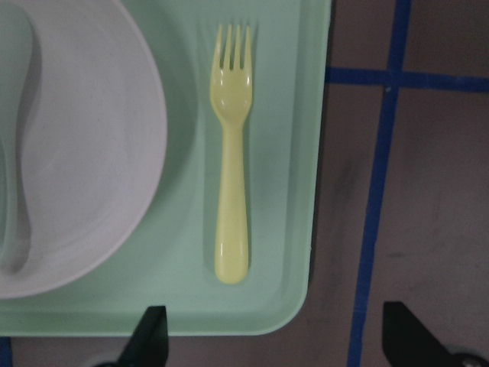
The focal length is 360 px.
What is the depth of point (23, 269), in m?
0.220
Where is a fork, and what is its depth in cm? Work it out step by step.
Position in the image: (231, 93)
Edges: (231, 25), (231, 284)
Span in pixels = 284 - 25 = 259 px
Real span ≈ 16.1 cm
Distance from the camera = focal length * real span / span in pixels = 360 * 16.1 / 259 = 22.4 cm
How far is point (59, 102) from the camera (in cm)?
20.5
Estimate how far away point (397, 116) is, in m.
0.227
